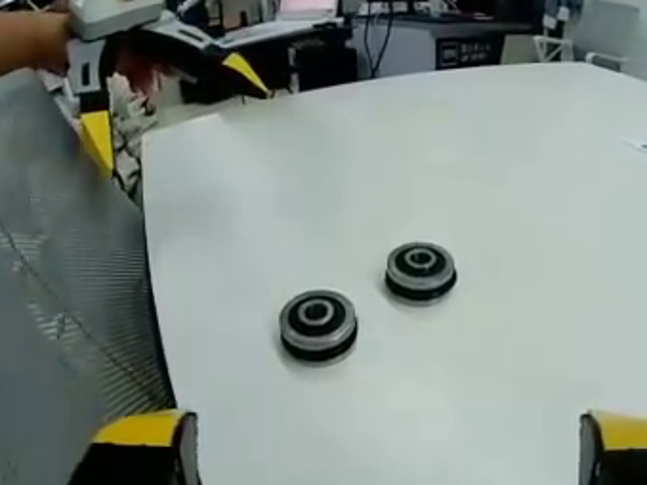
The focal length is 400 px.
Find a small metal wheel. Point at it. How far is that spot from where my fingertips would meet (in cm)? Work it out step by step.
Where the fingertips would meet: at (386, 412), depth ≈ 12.5 cm
Small metal wheel: at (321, 317), depth ≈ 21.2 cm
Ahead = object depth - fingertip depth = 21.2 - 12.5 = 8.7 cm
Right of the fingertips ≈ -3.2 cm
Down from the fingertips ≈ -1.3 cm
Straight-line distance = sqrt(ahead^2 + right^2 + down^2) = sqrt(8.7^2 + (-3.2)^2 + (-1.3)^2) = 9.4 cm
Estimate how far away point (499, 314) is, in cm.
23.4
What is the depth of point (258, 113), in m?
0.607
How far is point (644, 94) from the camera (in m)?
0.769
